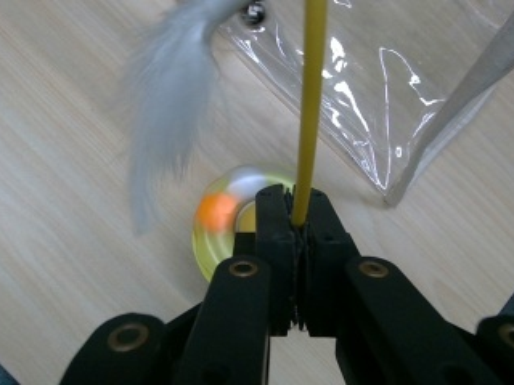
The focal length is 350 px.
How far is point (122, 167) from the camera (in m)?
0.253
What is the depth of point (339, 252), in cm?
7.9
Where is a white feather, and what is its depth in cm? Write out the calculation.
Pixel: (169, 79)
Opposite edges: (128, 93), (202, 119)
Apparent span = sqrt((202 - 128)^2 + (119 - 93)^2) = 78 px
True span ≈ 5.8 cm
Distance = focal length * true span / apparent span = 350 * 5.8 / 78 = 26.0 cm
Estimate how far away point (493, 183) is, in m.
0.294
